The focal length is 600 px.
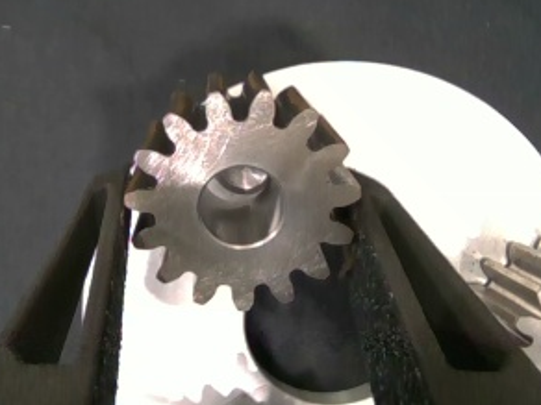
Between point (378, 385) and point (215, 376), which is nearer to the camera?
point (378, 385)

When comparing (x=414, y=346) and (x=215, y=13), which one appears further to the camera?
(x=215, y=13)

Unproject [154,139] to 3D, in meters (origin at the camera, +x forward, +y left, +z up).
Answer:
(0.106, 0.021, 0.011)

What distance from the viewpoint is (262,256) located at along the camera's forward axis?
0.363 ft

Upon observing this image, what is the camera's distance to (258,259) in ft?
0.363

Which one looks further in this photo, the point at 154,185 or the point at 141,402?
the point at 141,402

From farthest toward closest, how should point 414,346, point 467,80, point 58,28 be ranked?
point 467,80
point 58,28
point 414,346

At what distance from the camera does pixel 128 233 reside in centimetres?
10.8

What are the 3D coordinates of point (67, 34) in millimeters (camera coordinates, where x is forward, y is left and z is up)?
(151, 53, 44)

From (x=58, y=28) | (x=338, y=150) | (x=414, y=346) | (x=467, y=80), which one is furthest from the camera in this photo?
(x=467, y=80)

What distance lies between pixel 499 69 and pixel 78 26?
0.113m

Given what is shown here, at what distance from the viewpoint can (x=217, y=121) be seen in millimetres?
102

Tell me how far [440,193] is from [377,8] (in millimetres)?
52

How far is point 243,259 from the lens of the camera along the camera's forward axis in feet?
0.362

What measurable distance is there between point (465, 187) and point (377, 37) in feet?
0.153

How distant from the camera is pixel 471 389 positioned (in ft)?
0.259

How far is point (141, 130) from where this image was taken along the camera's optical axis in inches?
6.23

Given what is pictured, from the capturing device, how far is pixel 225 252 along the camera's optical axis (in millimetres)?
109

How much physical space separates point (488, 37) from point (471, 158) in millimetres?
33

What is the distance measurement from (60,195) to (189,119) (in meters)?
0.068

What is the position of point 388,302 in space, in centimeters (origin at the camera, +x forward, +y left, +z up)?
(9.6, -1.8, -1.5)

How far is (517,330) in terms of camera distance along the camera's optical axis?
159 mm

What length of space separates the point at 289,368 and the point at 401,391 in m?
0.088
